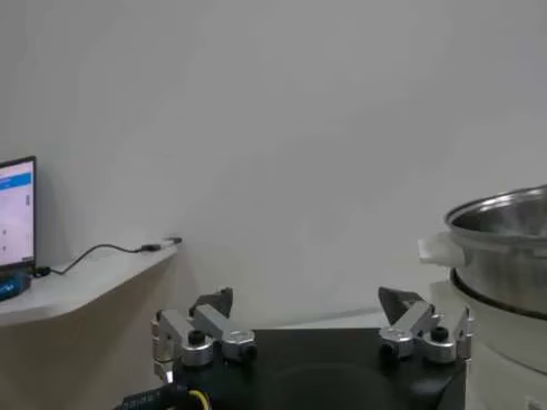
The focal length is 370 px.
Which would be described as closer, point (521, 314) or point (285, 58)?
point (521, 314)

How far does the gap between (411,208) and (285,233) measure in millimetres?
254

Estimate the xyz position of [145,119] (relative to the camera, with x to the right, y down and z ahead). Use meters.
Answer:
(-0.268, -0.178, 0.777)

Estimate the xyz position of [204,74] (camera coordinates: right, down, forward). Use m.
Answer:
(-0.139, -0.263, 0.745)

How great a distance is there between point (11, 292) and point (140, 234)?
11.17 inches

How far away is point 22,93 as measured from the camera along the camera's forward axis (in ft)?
2.687

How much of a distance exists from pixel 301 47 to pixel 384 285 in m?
0.499

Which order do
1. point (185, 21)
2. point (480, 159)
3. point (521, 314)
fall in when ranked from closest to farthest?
1. point (521, 314)
2. point (480, 159)
3. point (185, 21)

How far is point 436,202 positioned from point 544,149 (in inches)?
8.34

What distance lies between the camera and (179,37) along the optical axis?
74.4 cm

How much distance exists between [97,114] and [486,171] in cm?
79.7

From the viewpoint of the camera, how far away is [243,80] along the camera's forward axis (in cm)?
73.3

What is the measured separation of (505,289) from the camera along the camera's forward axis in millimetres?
326

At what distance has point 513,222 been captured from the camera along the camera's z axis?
48.7 centimetres

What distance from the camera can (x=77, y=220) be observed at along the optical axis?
829mm

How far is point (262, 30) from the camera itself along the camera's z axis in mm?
715

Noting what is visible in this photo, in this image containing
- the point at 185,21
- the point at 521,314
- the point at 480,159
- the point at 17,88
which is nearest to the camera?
the point at 521,314

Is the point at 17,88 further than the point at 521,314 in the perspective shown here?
Yes

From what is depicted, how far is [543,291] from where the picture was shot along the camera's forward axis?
0.961 feet

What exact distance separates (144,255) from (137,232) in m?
0.134

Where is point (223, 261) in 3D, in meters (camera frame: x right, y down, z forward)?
(-0.106, 0.119, 0.781)

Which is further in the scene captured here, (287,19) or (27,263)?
(27,263)

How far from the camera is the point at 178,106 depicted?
2.499ft
